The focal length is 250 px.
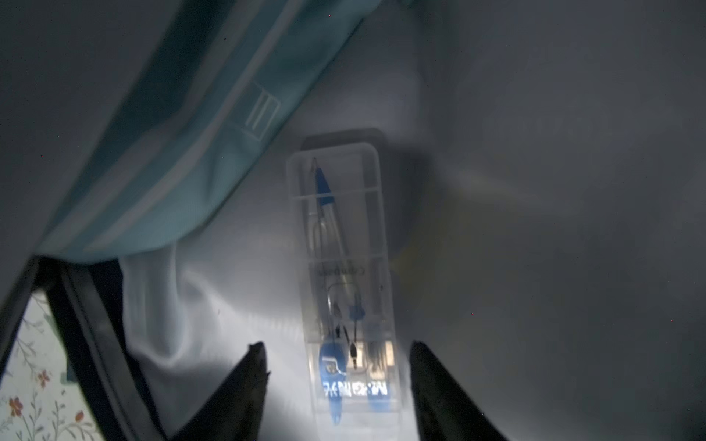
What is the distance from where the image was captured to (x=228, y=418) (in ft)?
0.20

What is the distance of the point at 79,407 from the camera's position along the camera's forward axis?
0.23 m

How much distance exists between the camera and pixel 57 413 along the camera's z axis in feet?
0.77

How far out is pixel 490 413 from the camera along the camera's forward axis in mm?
129

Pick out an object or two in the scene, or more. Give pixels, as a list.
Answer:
- clear plastic compass case (344,275)
- light-blue striped pouch (172,153)

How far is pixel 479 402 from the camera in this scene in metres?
0.13

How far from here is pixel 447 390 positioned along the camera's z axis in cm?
7.5
